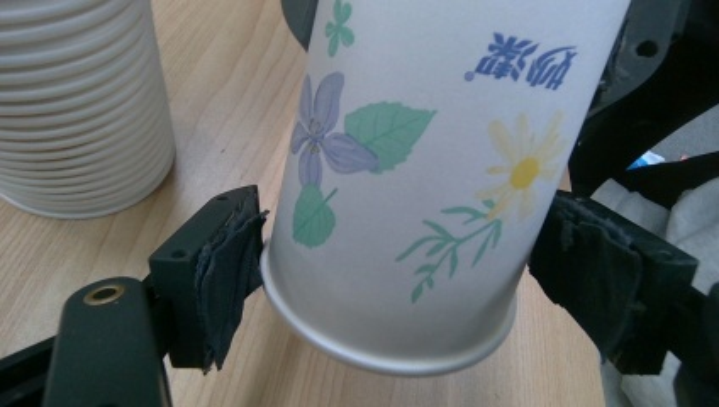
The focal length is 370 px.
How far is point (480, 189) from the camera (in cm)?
6.0
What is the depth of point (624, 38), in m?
0.067
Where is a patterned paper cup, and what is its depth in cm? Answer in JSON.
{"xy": [448, 87], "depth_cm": 5.4}
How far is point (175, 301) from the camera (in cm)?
6.3
